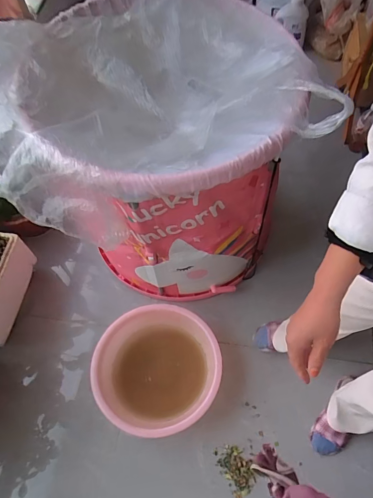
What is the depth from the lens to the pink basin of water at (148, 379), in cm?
107.7
